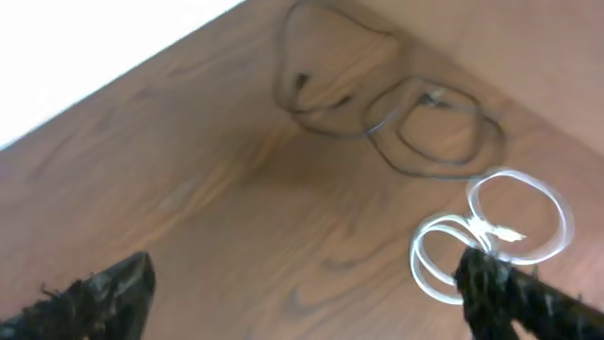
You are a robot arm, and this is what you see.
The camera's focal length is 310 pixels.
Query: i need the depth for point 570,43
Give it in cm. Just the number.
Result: 39.3
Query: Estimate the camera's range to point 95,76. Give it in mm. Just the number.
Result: 579
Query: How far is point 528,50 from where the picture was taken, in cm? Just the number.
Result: 43.8
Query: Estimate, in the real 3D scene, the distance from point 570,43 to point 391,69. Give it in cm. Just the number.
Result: 24.1
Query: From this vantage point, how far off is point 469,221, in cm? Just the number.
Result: 41.7
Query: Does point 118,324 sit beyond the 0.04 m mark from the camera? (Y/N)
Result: Y
